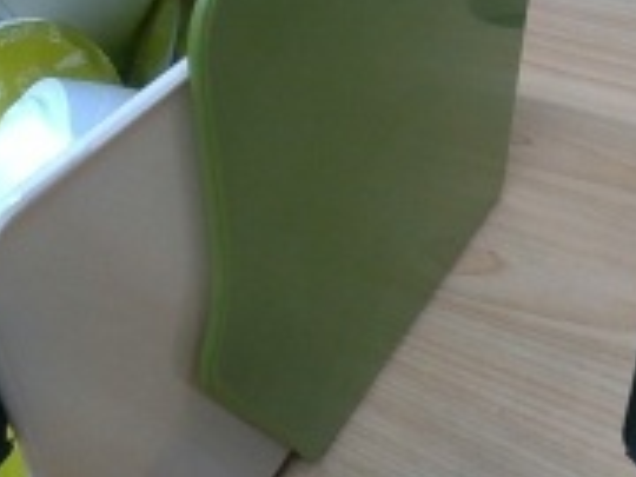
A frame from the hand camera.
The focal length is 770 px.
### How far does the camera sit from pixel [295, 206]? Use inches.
5.3 in

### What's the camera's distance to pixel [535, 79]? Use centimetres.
31.1 cm

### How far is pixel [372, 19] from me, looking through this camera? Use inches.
5.5 in

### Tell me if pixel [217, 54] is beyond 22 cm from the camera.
no

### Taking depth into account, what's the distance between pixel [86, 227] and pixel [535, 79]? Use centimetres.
25.7 cm

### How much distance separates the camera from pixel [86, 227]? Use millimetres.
86 mm

